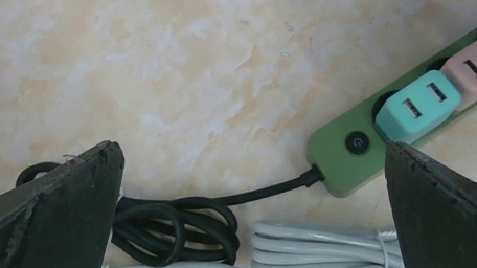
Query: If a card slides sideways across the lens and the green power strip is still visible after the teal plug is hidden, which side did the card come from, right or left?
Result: right
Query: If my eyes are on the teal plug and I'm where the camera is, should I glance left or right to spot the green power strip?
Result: left
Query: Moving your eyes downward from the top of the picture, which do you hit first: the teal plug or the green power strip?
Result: the teal plug
